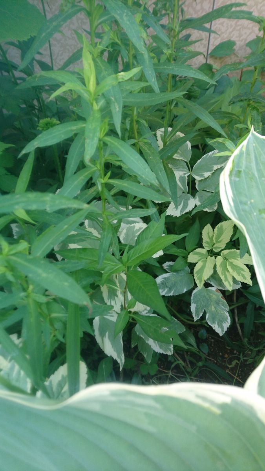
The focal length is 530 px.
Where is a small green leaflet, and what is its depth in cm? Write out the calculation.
Location: (50, 278)
Edges: (13, 255), (90, 302)
Span in pixels = √((90 − 13)² + (302 − 255)²) = 90 px
True span ≈ 9.5 cm
Distance = focal length × true span ÷ span in pixels = 530 × 9.5 ÷ 90 = 55.9 cm
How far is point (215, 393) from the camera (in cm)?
50.5
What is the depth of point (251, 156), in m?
0.685
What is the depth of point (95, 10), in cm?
74.6
